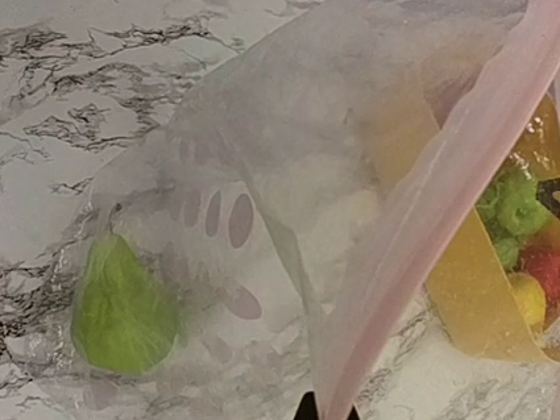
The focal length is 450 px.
> Given the surface at (170, 258) and the surface at (490, 362), return the one farther from the camera.
Options: the surface at (170, 258) | the surface at (490, 362)
the surface at (490, 362)
> Does the surface at (399, 396) or the surface at (219, 224) sit farther from the camera?
Options: the surface at (399, 396) | the surface at (219, 224)
the surface at (399, 396)
> Which is closer: the surface at (444, 271), the surface at (206, 400)?
Options: the surface at (444, 271) | the surface at (206, 400)
the surface at (206, 400)
> how far away is the surface at (161, 30) from the camera in this shot
Options: 399 millimetres | 260 millimetres | 111 millimetres | 170 millimetres
399 millimetres
> If you stretched a string from the surface at (161, 30) straight to the surface at (444, 271), how long would it be?
Options: 717 millimetres | 1023 millimetres | 503 millimetres | 353 millimetres
353 millimetres
